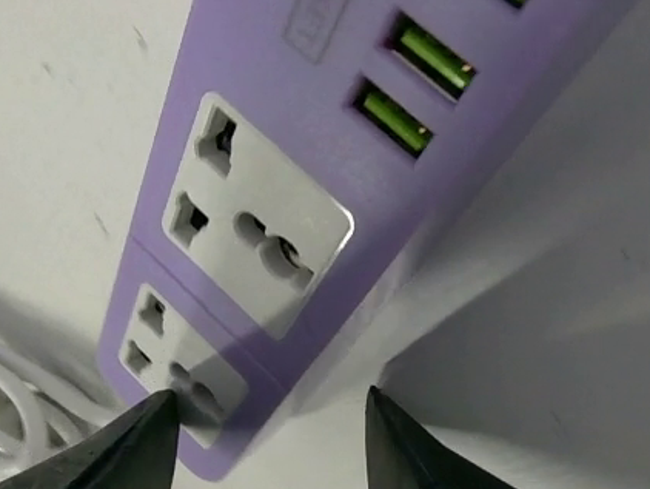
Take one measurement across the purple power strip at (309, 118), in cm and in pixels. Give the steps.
Actual size ≈ 5.0 cm
Edges: (190, 18), (443, 229)
Size in pixels = √((443 - 190)² + (229 - 18)²) = 329 px
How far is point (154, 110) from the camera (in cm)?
14.9
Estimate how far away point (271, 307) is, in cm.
11.0
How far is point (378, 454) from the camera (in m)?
0.121
